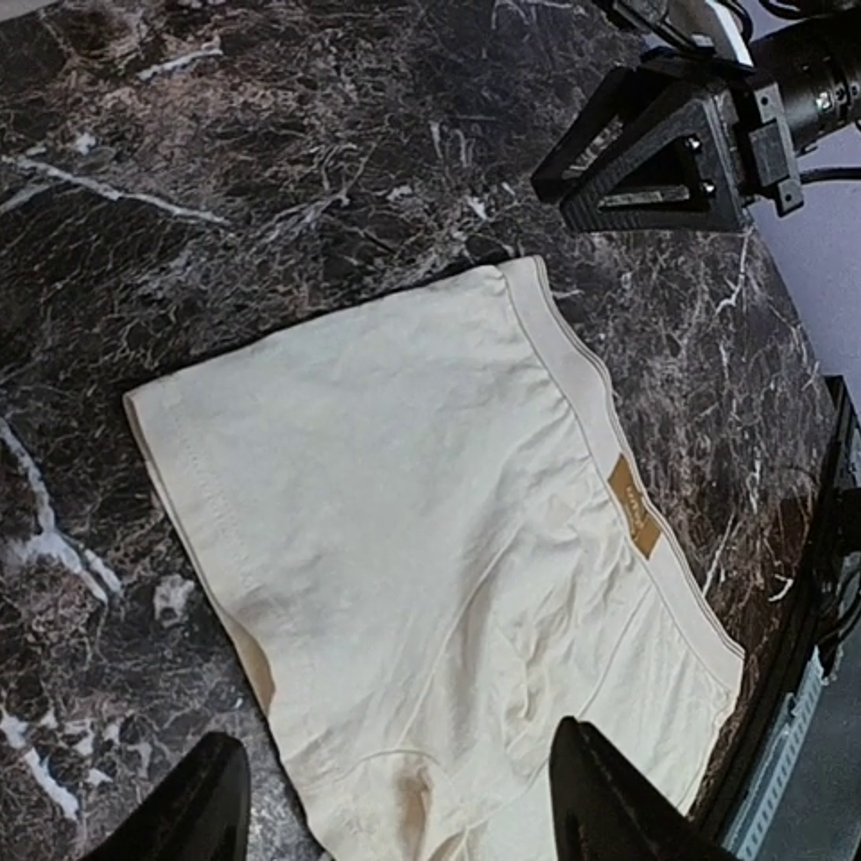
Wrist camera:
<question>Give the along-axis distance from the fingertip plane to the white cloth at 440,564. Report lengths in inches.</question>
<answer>Around 5.2 inches forward.</answer>
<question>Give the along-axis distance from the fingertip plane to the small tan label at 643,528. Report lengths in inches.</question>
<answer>Around 7.8 inches forward.</answer>
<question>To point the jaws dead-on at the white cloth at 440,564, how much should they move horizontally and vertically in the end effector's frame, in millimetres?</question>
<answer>You'd move 18 millimetres right and 55 millimetres down.</answer>
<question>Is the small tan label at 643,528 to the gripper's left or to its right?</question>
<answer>For the small tan label at 643,528, it's right.</answer>
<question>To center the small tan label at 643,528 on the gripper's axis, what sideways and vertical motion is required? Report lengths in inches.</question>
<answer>It's 5.3 inches right and 3.3 inches down.</answer>
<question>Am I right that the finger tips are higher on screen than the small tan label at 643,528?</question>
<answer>No.</answer>
